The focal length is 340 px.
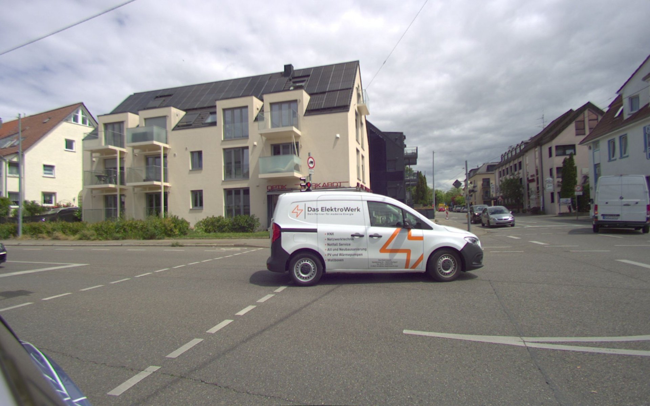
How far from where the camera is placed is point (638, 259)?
25.3ft

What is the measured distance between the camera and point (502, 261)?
828cm

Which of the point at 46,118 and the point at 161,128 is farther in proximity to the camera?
the point at 46,118

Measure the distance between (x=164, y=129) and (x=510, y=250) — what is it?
78.0ft

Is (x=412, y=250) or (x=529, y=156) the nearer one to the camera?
(x=412, y=250)

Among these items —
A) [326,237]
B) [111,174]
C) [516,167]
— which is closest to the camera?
[326,237]

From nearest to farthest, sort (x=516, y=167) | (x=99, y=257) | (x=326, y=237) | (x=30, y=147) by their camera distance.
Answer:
(x=326, y=237) → (x=99, y=257) → (x=30, y=147) → (x=516, y=167)

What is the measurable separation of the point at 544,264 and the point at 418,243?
3.53 m

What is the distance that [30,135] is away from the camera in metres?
36.6

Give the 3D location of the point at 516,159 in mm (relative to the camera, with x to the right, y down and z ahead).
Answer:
(34397, -7131, 59038)

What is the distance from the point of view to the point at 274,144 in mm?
22790

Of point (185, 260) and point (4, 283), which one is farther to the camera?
point (185, 260)

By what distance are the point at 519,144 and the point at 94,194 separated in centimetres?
6280

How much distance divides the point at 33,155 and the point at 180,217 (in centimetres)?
2193

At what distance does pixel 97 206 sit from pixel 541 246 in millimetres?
28918

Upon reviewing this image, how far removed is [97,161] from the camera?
86.5 feet

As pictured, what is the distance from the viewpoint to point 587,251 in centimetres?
906

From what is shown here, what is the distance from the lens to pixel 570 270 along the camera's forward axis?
665 centimetres

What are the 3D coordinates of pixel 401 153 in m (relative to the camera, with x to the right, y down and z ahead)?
(9.08, -5.23, 37.71)

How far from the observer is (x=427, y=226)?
255 inches

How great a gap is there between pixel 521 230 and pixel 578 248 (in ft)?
29.0

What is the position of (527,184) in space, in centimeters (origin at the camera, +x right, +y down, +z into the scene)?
(3342, -278, 5434)

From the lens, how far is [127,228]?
20099mm
